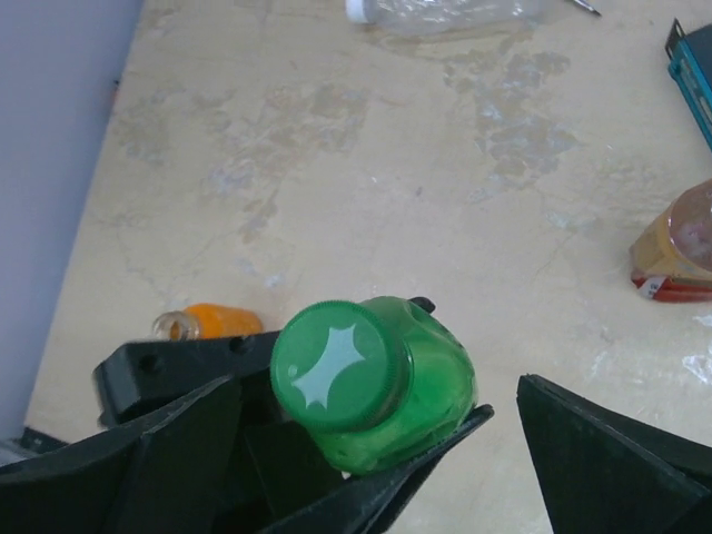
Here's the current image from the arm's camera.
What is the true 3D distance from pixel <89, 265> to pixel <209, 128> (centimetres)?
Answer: 24.7 centimetres
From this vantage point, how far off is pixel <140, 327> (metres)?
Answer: 0.614 metres
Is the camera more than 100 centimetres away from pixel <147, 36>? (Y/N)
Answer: N
